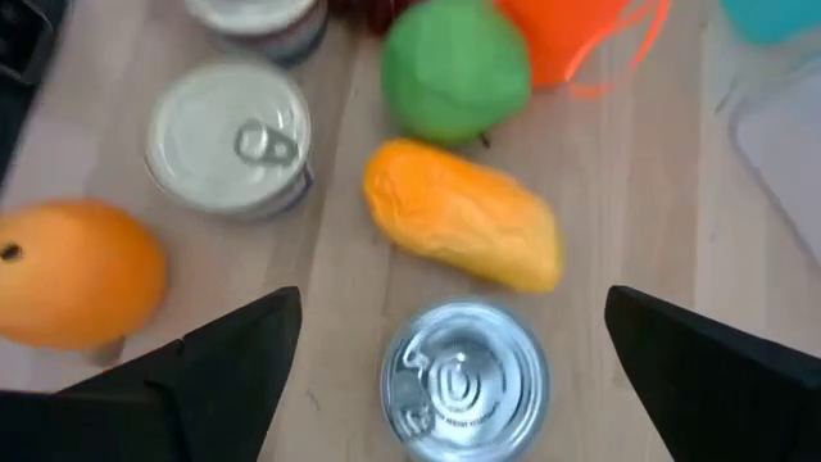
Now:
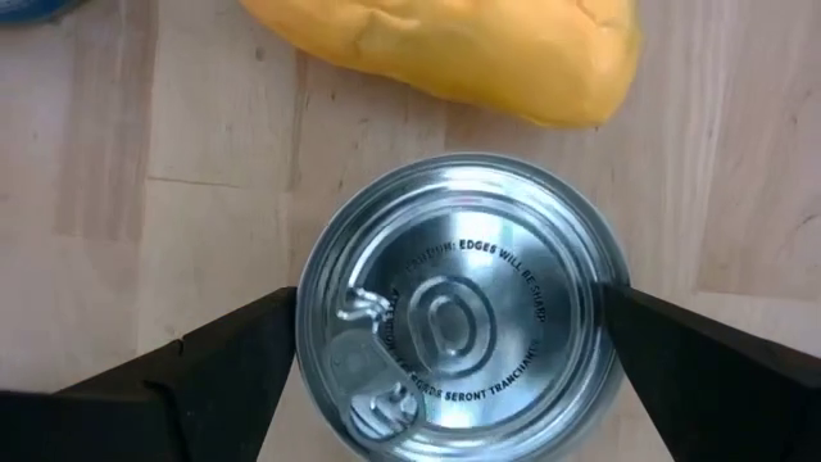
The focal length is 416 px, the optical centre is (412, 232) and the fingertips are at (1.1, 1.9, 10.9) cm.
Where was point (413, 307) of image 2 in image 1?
[439, 370]
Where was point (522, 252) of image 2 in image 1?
[495, 349]
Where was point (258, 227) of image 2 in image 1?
[364, 332]
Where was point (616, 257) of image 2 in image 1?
[544, 359]
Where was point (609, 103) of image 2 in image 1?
[551, 283]
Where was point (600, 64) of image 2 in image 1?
[543, 268]
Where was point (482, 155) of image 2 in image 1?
[479, 301]
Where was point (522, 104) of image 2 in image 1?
[507, 281]
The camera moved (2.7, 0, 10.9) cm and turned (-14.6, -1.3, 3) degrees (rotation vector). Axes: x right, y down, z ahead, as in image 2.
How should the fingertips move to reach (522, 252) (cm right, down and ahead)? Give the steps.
Same point in image 1: (495, 349)
Lens distortion: small, but there's too little parallax to triangulate reliably
Depth by eye ≈ 10.2 cm
Right of the camera = (x - centre x) × depth / focal length = (522 - 412) × 10.2 / 416 = 2.7 cm
Down from the camera = (y - centre y) × depth / focal length = (252 - 232) × 10.2 / 416 = 0.5 cm
Offset = (right, down, depth) - fingertips = (2.7, 0.5, 10.2) - (1.1, 1.9, 10.9) = (1.6, -1.4, -0.7) cm
If I closed now, would that point be between the fingertips? maybe
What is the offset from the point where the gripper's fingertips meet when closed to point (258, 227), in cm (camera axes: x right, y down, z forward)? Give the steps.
Same point in image 1: (364, 332)
Lens distortion: small
With the camera's turn undone = (364, 332) rotated by (14.6, 1.3, -3) degrees = (377, 226)
Shift in x = 377 - 258 = 119 px
Pixels from centre = 377 - 412 = -35 px
Depth = (focal length × move right - pixels from centre × move ahead) / shift = (416 × 2.7 - (-35) × 10.9) / 119 = (1123.2 - (-381.5)) / 119 = 1504.7 / 119 = 12.6 cm
Right of the camera = (x - centre x) × depth / focal length = (258 - 412) × 12.6 / 416 = -4.7 cm
Down from the camera = (y - centre y) × depth / focal length = (227 - 232) × 12.6 / 416 = -0.2 cm
Offset = (right, down, depth) - fingertips = (-4.7, -0.2, 12.6) - (1.1, 1.9, 10.9) = (-5.8, -2.1, 1.7) cm
If I closed now, would that point be between the fingertips? no
